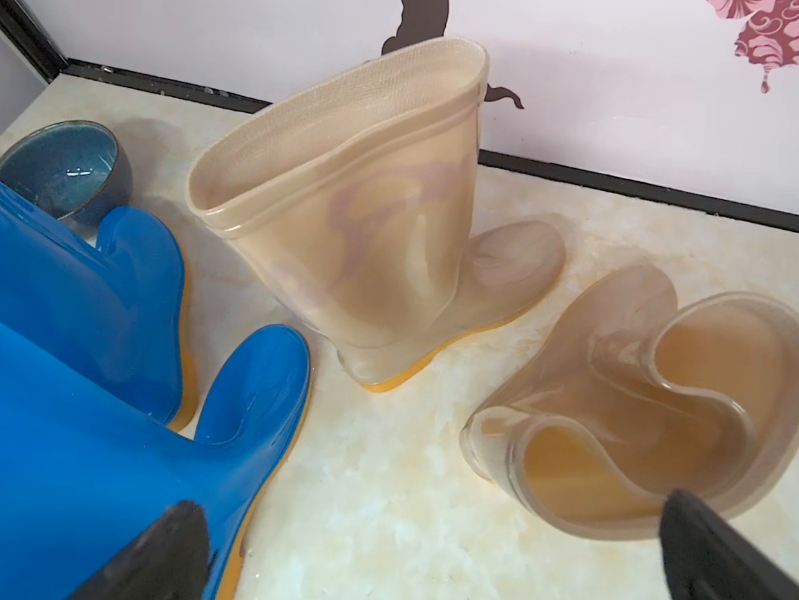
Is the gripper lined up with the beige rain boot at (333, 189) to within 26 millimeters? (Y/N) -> N.
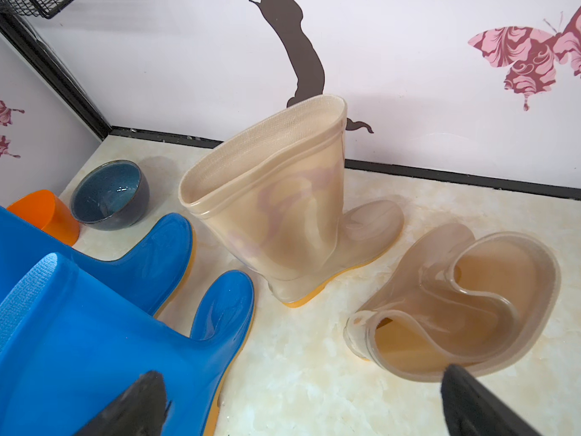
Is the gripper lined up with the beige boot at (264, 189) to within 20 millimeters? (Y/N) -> N.
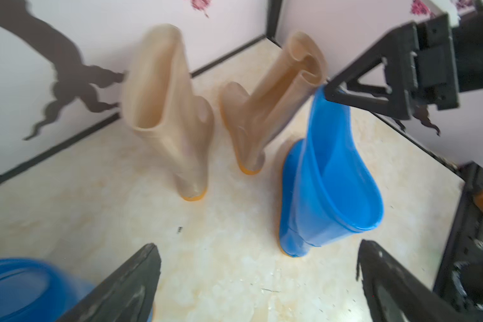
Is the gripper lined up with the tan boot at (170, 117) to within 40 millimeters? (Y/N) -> N.
